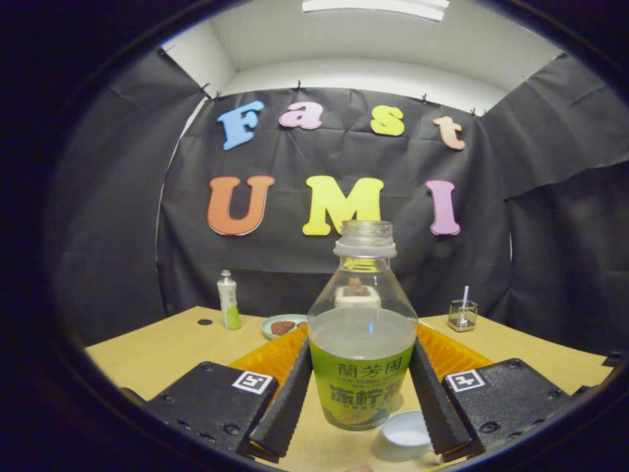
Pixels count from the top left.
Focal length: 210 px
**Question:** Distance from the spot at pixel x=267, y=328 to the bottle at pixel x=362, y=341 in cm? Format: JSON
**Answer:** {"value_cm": 56.7}

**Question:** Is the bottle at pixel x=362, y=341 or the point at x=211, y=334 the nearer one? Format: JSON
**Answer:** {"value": "bottle at pixel x=362, y=341"}

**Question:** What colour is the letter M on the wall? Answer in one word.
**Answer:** Yellow

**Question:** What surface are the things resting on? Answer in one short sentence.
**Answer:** They are on a light wood-coloured table.

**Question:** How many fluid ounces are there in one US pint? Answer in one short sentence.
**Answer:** There are 16 US fluid ounces in one US pint.

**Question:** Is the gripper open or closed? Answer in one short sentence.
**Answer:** The gripper is partly open, with its jaws on either side of a bottle.

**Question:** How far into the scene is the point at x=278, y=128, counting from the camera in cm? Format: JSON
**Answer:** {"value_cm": 89.7}

